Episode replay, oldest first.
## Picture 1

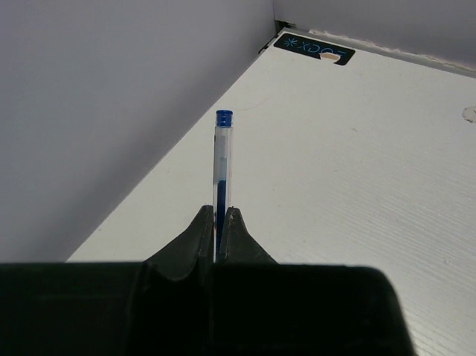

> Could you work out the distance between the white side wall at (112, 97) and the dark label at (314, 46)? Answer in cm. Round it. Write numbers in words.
Twenty-eight centimetres.
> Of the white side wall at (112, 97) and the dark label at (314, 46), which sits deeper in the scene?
The dark label.
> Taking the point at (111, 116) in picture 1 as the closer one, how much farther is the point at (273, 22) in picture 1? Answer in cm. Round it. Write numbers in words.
Sixteen centimetres.
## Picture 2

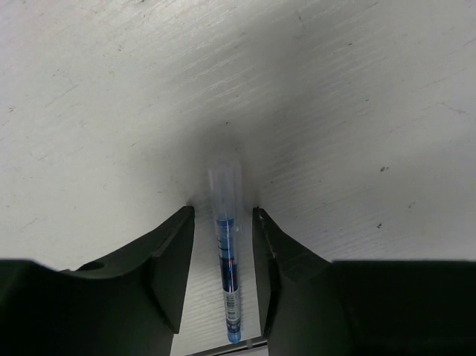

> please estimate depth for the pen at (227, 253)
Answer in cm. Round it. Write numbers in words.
Sixteen centimetres.
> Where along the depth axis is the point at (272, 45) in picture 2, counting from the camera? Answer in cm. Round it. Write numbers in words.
Eleven centimetres.
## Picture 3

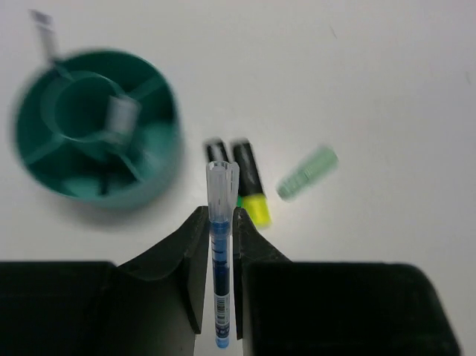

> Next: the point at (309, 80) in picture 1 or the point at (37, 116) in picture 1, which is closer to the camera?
The point at (37, 116) in picture 1.
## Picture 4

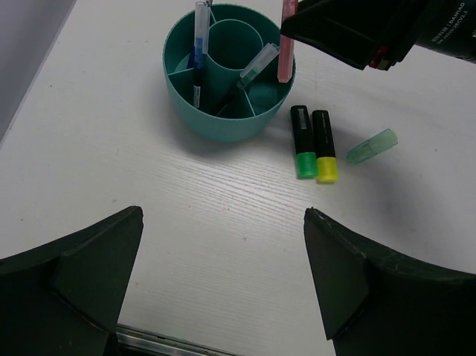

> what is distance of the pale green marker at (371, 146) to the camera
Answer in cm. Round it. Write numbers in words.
Forty-one centimetres.
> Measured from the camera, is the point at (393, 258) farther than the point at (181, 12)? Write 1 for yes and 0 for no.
0
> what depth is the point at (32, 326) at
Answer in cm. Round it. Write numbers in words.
Seven centimetres.
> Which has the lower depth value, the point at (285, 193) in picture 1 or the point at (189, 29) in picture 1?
The point at (285, 193) in picture 1.
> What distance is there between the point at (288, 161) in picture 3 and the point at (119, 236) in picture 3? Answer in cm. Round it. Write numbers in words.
Twenty-two centimetres.
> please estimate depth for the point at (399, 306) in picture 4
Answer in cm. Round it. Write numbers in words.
Six centimetres.
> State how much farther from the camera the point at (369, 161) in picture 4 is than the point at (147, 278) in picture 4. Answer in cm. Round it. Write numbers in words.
Seven centimetres.
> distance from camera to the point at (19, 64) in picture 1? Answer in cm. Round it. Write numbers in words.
Twenty-three centimetres.
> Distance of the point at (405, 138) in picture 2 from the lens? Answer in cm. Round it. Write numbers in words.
Thirteen centimetres.
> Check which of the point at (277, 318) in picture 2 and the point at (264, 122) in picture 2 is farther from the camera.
The point at (264, 122) in picture 2.
